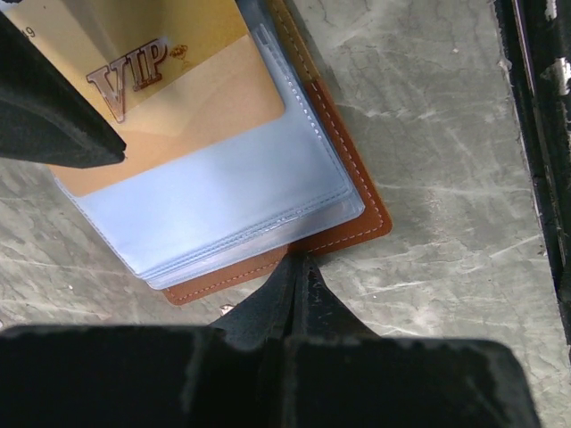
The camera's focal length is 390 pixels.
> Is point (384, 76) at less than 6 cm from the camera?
nope
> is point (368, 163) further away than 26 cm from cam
nope
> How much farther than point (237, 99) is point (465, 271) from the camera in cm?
2.6 cm
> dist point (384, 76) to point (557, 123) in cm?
5.2 cm
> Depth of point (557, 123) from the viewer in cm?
10.5 cm
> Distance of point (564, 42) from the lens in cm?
9.5 cm
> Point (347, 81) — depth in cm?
11.5 cm
